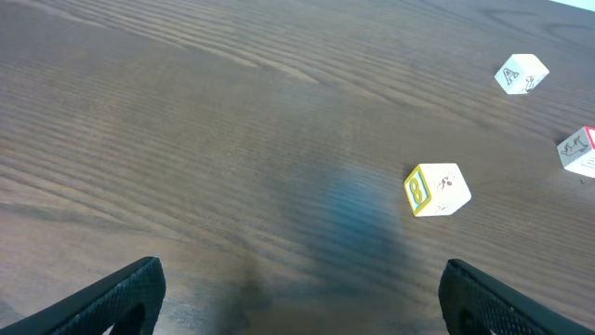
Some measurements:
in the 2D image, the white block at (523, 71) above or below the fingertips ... above
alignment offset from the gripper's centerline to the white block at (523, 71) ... 23.1 cm to the right / 2.6 cm up
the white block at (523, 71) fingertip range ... 34.2 cm
